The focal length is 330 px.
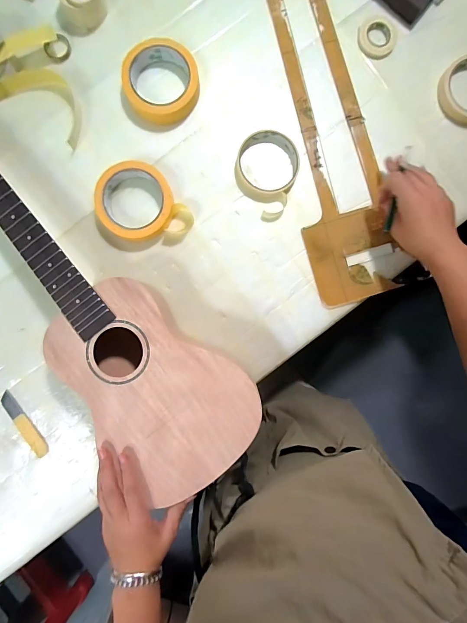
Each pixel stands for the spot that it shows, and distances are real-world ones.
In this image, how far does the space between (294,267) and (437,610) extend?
36.5cm

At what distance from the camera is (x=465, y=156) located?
0.475 metres

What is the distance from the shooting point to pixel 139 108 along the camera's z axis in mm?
429

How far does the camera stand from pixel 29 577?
105.8cm

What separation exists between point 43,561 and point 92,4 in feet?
4.783

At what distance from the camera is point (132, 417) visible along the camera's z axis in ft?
1.256

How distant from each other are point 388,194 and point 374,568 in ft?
1.307

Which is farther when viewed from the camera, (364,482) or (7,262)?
(7,262)

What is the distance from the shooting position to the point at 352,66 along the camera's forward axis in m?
0.458

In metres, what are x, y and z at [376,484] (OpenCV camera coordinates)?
(0.103, 0.125, 0.235)

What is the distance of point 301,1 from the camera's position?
45.0cm

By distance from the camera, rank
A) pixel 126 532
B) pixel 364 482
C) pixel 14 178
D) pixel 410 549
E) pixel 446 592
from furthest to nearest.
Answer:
pixel 14 178, pixel 126 532, pixel 364 482, pixel 410 549, pixel 446 592

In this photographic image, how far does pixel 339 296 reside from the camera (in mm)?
460

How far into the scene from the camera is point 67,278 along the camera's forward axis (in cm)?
38.5

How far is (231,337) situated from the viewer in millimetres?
457

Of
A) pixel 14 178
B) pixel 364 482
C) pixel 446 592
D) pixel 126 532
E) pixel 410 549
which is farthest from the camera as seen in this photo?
pixel 14 178

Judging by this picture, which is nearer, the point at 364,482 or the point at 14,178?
the point at 364,482

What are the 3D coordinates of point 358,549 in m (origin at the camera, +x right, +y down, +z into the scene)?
(0.074, 0.141, 0.193)

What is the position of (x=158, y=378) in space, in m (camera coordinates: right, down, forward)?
(-0.089, 0.080, 0.385)

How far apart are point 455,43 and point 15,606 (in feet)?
6.739

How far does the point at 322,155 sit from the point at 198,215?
19.3 centimetres

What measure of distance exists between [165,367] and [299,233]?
0.257m
